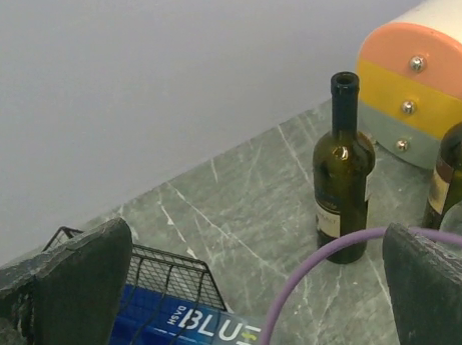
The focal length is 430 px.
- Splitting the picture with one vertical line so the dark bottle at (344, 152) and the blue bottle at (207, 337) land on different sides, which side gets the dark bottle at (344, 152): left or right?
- right
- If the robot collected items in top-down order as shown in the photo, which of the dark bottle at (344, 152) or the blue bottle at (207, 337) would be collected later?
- the blue bottle
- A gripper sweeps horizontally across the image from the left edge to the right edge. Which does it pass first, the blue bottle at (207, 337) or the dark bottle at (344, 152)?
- the blue bottle
